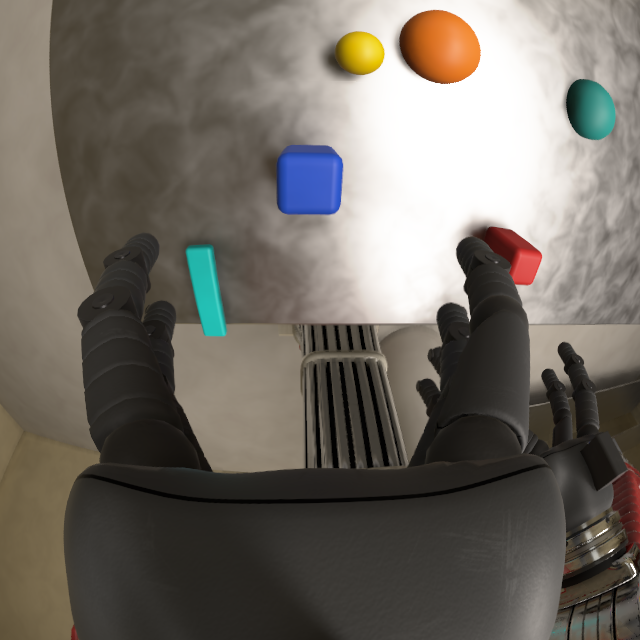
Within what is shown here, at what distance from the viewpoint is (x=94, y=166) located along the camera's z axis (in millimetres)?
307

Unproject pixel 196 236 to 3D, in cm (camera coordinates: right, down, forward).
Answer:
(-17.2, -11.6, 39.1)

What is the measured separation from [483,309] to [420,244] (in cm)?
36.3

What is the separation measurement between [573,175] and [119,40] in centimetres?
68.2

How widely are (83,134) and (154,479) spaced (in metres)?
0.48

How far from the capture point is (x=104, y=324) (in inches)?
2.43

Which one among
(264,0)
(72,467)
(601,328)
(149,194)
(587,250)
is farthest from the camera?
(72,467)

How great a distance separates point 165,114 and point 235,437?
236.9cm

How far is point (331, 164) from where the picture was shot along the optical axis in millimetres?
219

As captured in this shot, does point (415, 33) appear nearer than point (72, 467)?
Yes

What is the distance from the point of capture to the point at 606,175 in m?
0.32

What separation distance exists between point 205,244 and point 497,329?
0.40 metres

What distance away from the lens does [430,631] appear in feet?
0.06

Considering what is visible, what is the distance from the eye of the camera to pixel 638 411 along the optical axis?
226.1 cm

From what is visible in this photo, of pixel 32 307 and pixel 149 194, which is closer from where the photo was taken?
pixel 149 194

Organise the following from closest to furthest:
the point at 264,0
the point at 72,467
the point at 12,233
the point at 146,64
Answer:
the point at 264,0 < the point at 146,64 < the point at 12,233 < the point at 72,467

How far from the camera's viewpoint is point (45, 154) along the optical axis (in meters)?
0.88

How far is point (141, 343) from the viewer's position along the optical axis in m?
0.06

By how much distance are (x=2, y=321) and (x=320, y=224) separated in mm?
2693

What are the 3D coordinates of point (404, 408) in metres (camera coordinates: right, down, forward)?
(0.376, 0.394, 1.283)

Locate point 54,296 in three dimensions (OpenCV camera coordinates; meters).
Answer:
(-1.631, -0.144, 1.370)

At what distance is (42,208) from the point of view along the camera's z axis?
104.2cm
